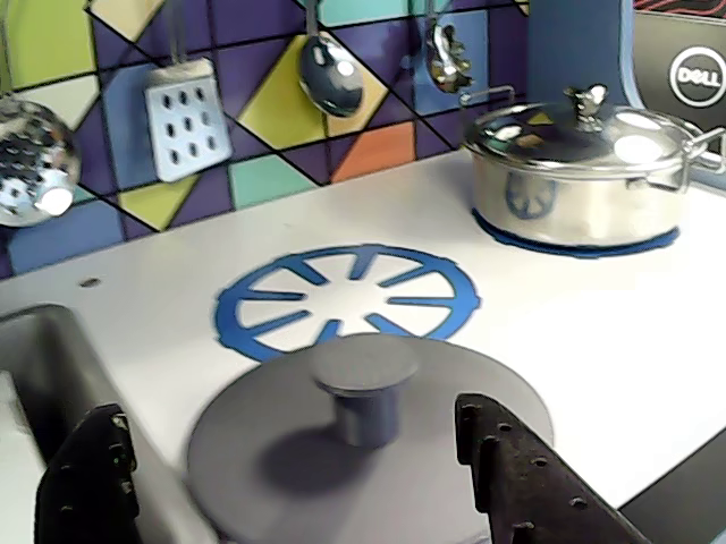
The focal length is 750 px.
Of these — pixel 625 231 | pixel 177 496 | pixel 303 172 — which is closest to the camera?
pixel 177 496

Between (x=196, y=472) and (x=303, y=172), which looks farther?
(x=303, y=172)

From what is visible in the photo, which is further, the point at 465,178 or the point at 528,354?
the point at 465,178

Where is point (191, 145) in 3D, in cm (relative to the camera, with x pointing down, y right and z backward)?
(-5.6, -9.0, -33.5)

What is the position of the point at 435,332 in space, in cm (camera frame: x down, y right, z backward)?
(2.1, 1.5, -24.5)

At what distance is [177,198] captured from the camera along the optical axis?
354mm

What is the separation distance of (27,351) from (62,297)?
40mm

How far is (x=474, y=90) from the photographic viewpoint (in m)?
0.426

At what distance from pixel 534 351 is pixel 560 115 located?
143 millimetres

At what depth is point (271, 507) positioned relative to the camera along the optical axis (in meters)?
0.167

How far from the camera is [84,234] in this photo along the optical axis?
337mm

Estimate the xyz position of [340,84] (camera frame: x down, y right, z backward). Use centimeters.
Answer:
(-8.6, -2.3, -34.6)

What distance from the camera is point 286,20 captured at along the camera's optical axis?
0.351 m

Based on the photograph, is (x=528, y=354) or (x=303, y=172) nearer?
(x=528, y=354)

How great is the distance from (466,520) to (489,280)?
131mm

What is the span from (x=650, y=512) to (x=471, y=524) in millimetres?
42

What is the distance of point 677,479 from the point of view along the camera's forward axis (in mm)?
172

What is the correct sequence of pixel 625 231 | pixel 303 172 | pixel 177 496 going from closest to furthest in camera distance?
pixel 177 496, pixel 625 231, pixel 303 172

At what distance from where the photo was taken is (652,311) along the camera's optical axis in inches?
9.80

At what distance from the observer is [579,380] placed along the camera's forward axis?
0.214 meters

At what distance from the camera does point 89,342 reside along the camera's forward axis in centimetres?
25.6

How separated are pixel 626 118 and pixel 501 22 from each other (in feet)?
0.433

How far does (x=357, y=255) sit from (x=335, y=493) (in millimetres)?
149
